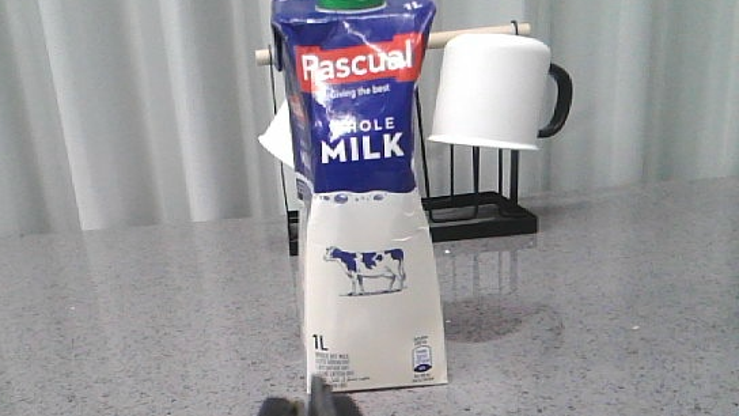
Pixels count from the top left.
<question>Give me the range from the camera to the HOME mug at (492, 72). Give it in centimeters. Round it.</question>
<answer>54</answer>
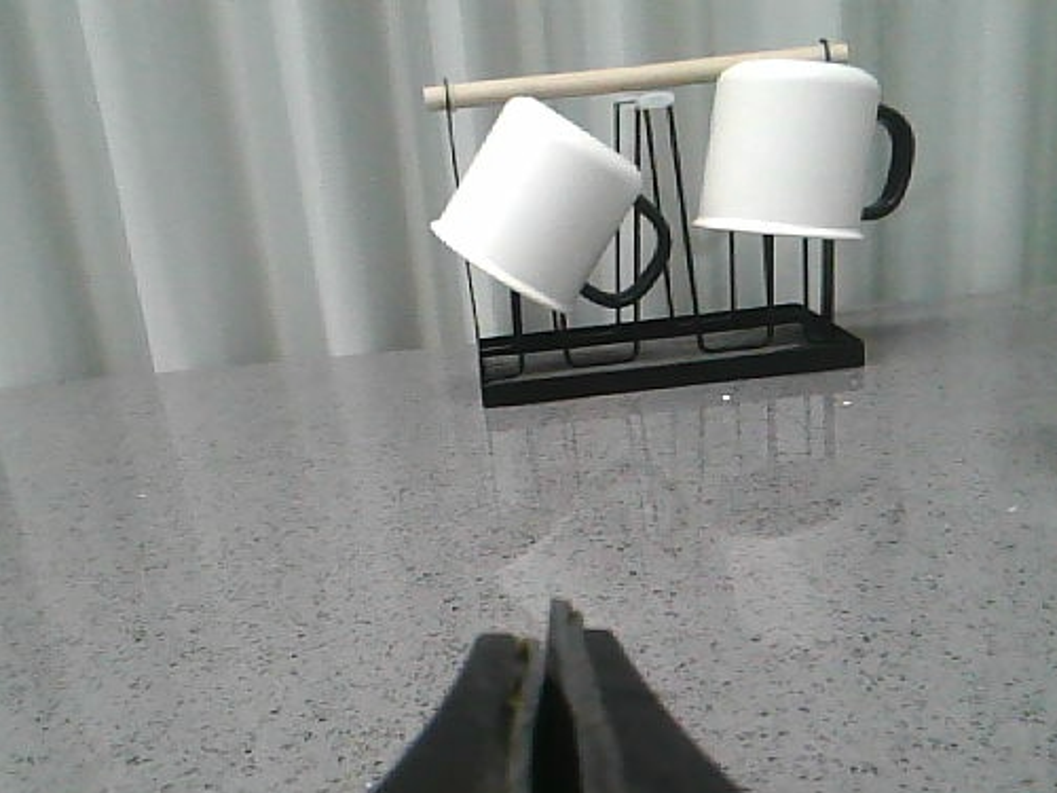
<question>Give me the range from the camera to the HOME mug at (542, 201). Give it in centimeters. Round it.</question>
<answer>54</answer>
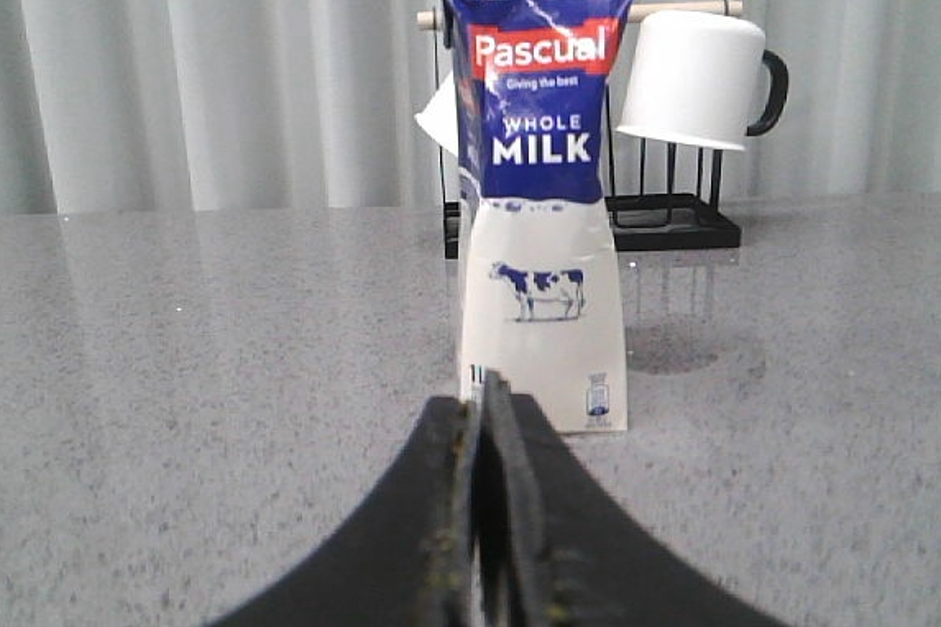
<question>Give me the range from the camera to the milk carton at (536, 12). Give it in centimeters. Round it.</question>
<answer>30</answer>
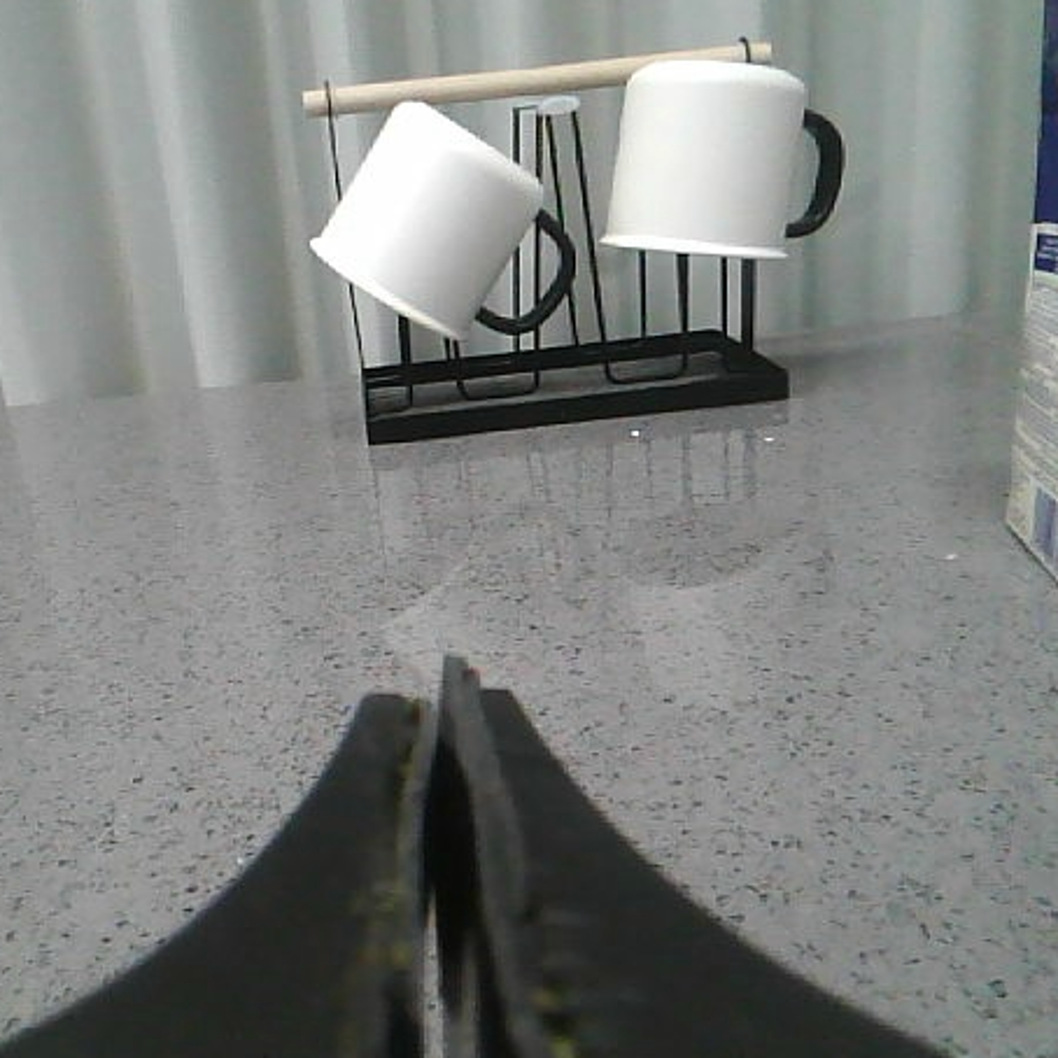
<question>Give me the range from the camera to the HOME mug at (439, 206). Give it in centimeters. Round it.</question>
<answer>54</answer>
